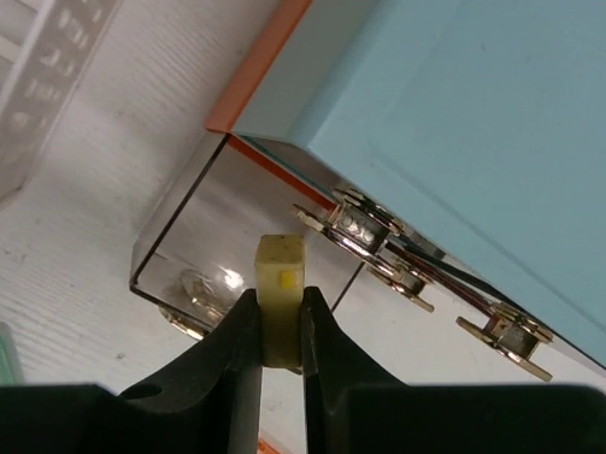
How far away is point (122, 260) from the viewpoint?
0.766 feet

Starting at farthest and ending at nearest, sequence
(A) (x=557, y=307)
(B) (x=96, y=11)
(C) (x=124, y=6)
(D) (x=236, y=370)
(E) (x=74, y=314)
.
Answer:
(E) (x=74, y=314)
(C) (x=124, y=6)
(B) (x=96, y=11)
(A) (x=557, y=307)
(D) (x=236, y=370)

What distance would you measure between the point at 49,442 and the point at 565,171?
130 mm

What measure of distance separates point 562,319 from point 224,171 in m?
0.165

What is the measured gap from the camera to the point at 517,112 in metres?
0.115

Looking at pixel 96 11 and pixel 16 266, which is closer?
pixel 96 11

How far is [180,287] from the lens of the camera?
0.210 m

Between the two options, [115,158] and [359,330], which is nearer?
[115,158]

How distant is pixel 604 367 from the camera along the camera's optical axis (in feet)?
0.485

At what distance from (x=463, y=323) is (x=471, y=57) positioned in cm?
10.3

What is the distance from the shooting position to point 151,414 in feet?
0.137

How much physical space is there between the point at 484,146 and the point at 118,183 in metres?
0.173

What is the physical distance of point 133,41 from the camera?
0.215m

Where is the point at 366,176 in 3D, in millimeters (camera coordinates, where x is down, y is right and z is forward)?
(-11, 14, 104)

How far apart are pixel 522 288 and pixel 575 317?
0.024 metres

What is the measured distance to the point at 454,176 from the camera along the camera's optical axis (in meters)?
0.112

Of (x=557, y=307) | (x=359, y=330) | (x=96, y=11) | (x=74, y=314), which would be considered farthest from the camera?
(x=359, y=330)

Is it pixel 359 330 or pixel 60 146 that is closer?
pixel 60 146

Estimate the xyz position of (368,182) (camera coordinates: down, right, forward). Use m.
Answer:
(-0.010, 0.014, 0.105)

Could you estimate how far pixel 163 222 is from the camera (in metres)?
0.221

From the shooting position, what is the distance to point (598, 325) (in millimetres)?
141

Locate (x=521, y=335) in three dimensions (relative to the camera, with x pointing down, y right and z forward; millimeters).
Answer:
(39, 78, 170)

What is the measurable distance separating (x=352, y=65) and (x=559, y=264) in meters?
0.081
